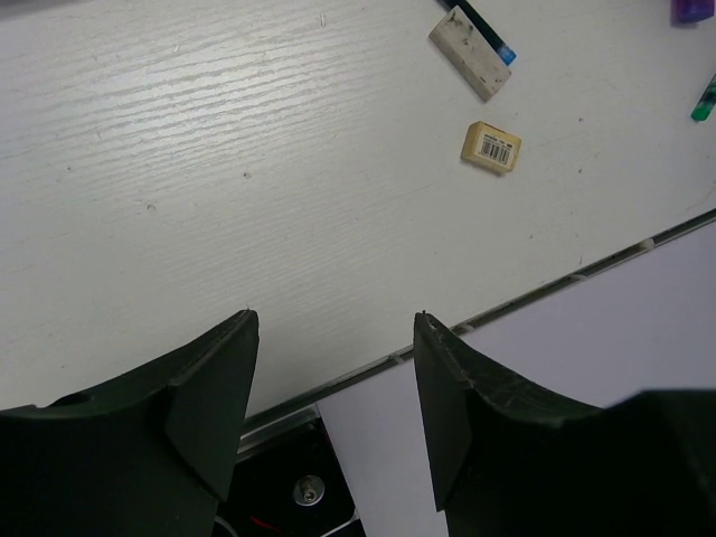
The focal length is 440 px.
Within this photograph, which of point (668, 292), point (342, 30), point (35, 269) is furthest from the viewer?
point (668, 292)

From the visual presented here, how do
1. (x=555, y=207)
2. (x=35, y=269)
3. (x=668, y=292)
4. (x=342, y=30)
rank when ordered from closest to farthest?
(x=35, y=269), (x=342, y=30), (x=555, y=207), (x=668, y=292)

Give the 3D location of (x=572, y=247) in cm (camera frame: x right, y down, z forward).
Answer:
(15.9, -1.8, 31.2)

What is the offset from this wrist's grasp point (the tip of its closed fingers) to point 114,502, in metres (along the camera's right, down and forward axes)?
(-0.030, 0.018, -0.084)

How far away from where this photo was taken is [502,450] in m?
0.06

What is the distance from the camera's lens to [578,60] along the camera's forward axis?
297 millimetres

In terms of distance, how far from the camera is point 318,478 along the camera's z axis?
273 millimetres

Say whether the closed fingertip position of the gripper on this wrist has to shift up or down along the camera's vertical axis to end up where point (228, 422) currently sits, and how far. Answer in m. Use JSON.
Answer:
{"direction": "down", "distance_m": 0.023}

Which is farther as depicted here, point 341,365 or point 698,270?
point 698,270

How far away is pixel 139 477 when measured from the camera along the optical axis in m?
0.07

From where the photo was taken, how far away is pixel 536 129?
11.57 inches

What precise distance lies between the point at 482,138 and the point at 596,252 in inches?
5.07

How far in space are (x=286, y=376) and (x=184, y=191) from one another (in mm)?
122

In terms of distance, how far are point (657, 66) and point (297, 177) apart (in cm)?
27.8

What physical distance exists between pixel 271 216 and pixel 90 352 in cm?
12.2

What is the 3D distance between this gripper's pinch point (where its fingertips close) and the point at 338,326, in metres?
0.12

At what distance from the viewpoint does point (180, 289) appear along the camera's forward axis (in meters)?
0.24

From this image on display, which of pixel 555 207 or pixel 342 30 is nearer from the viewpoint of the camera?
pixel 342 30

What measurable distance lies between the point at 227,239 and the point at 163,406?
179 millimetres

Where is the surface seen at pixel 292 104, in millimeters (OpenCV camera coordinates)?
(-32, -96, 249)

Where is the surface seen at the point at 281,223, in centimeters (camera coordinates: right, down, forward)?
(-3.9, -2.9, 25.4)

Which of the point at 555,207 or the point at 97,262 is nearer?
the point at 97,262

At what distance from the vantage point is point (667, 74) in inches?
12.55

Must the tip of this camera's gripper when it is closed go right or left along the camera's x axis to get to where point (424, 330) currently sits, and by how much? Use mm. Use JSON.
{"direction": "right", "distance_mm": 27}

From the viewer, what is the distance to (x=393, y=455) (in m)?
0.29

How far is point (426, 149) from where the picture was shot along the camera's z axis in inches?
10.78
